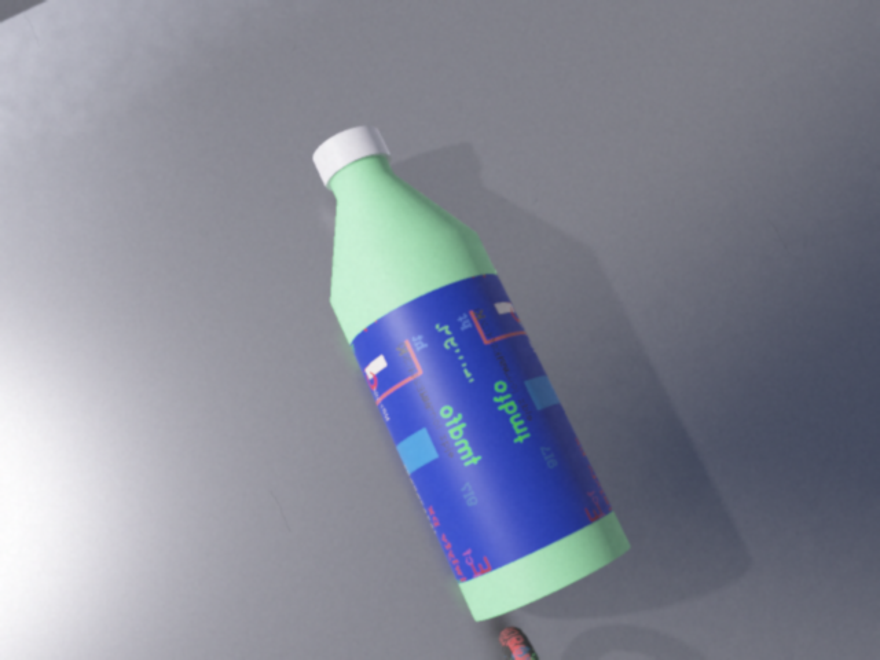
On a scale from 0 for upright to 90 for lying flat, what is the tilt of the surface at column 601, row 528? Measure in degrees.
46
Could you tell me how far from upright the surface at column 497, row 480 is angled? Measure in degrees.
80
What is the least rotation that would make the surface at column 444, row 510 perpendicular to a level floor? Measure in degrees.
35
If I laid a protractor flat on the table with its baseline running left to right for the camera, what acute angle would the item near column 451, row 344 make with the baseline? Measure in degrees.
65
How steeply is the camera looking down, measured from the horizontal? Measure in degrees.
78
